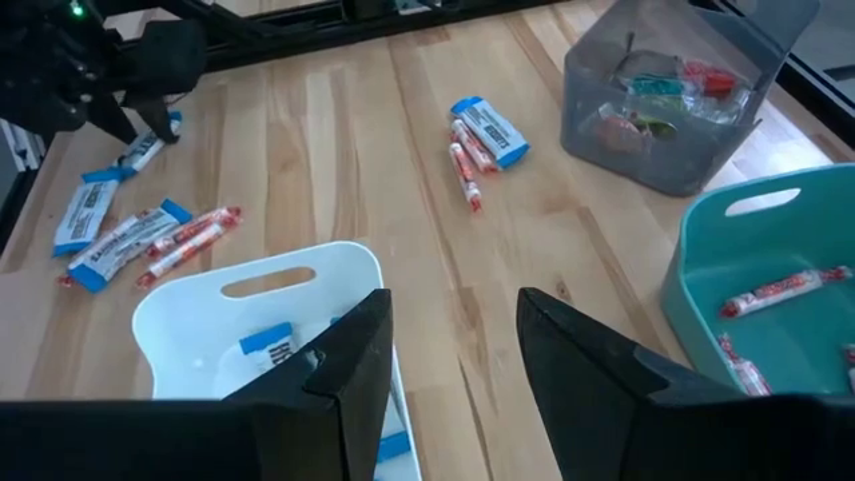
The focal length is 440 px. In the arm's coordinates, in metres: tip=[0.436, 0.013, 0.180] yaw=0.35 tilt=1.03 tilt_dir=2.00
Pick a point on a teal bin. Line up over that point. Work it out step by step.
Teal bin: pixel (743, 249)
Spot straight below the gripper: (482, 457)
Error right in the picture ≈ 0.185 m
Error up in the picture ≈ 0.119 m
Picture right, in the arm's axes = (cos(yaw), sin(yaw)) = (cos(0.35), sin(0.35)) = (0.939, 0.343)
Picture up, in the arm's axes = (-sin(yaw), cos(yaw)) = (-0.343, 0.939)
Move = error right × picture right + error up × picture up = 0.185 × (0.939, 0.343) + 0.119 × (-0.343, 0.939) = (0.133, 0.175) m
New position = tip + move = (0.436, 0.013) + (0.133, 0.175) = (0.569, 0.188) m
Length of the move = √(0.133² + 0.175²) = 0.220 m
Lined up to begin with (within 0.02 m)? 0.220 ≥ 0.02, so no
